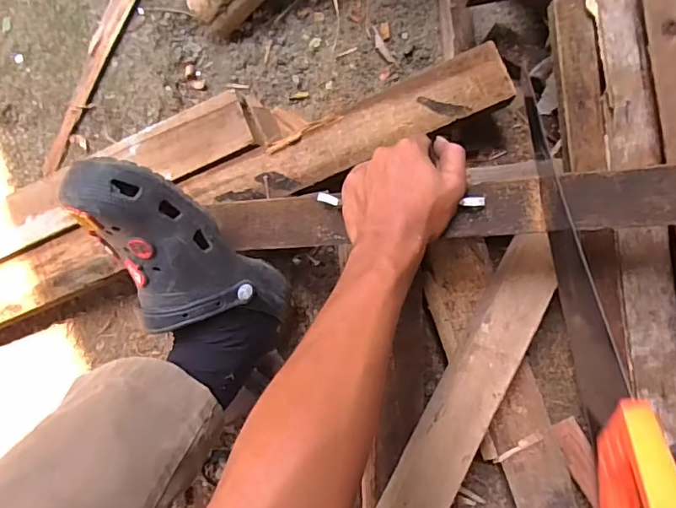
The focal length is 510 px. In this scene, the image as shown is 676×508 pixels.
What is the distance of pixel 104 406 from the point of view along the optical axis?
1.249 feet

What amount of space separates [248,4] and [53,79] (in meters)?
0.260

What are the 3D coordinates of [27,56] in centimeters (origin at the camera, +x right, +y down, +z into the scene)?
(-38.4, -24.4, 63.6)

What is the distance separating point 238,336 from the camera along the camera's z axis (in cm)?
47.3

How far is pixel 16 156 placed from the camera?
2.065 ft

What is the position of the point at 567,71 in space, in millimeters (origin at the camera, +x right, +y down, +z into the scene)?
(218, -173, 488)

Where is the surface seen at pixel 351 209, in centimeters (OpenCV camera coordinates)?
(1.1, -3.8, 44.1)

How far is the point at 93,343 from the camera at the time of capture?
2.037ft

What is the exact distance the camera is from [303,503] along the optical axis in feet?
0.782

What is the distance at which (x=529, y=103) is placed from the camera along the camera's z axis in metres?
0.584

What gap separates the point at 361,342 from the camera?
1.048 ft

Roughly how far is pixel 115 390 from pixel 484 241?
0.389 metres

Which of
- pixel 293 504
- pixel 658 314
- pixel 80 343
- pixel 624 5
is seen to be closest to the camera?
pixel 293 504

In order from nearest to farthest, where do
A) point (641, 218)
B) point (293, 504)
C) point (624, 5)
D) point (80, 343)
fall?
point (293, 504)
point (641, 218)
point (624, 5)
point (80, 343)

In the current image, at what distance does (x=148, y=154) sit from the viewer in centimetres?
54.8

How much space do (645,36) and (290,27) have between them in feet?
1.245

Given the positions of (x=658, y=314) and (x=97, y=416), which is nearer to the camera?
(x=97, y=416)

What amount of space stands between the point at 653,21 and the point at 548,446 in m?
0.429

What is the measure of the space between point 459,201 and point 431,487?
0.279 m

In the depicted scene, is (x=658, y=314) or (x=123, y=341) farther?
(x=123, y=341)

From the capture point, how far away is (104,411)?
14.84 inches

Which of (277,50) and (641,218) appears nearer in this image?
(641,218)

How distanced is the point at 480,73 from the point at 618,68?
0.412 ft
